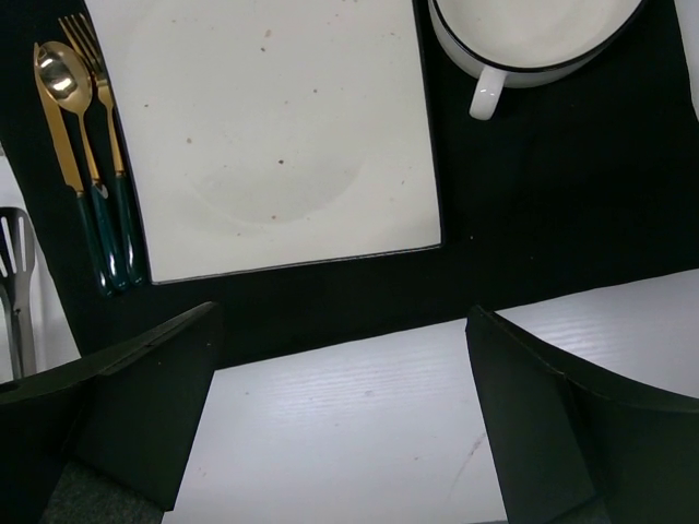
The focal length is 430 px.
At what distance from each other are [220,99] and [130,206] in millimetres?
108

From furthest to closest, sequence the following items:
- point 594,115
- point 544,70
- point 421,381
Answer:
point 421,381, point 594,115, point 544,70

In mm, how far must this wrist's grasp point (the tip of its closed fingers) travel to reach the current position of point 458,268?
148

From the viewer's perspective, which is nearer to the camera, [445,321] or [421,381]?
[445,321]

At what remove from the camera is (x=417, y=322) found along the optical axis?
29.3cm

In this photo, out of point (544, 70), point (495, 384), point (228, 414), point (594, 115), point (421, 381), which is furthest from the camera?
point (228, 414)

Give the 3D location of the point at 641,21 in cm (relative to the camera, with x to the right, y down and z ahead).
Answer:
(15.5, -13.1, 23.3)

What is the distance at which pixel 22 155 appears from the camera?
337 mm

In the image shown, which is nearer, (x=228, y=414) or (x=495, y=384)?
(x=495, y=384)

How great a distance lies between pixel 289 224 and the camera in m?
0.292

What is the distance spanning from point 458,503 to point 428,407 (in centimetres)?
8.2

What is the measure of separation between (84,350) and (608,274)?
40.3 centimetres

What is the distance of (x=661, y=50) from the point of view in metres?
0.233

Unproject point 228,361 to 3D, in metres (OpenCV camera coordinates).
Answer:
(-0.101, 0.080, 0.331)

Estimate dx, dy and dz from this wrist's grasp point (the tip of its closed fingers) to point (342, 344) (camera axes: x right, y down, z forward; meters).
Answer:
(-0.007, 0.044, 0.169)

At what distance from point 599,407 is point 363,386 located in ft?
0.883

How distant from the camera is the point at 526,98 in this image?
0.827 feet

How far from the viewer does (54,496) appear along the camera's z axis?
0.073m

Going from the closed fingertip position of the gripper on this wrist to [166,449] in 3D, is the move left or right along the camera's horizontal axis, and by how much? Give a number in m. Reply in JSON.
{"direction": "left", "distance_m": 0.044}

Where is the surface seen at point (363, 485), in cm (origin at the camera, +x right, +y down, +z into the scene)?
(0.3, 17.9, 33.7)

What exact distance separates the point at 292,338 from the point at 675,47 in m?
0.295

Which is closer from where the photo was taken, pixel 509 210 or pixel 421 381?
pixel 509 210

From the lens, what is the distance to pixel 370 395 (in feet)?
1.053

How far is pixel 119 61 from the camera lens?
0.289 metres

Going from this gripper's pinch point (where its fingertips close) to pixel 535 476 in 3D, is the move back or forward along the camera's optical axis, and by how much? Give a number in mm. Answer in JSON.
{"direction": "back", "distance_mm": 61}

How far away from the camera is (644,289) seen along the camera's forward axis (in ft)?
0.873

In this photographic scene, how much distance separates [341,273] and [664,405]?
24.3 centimetres
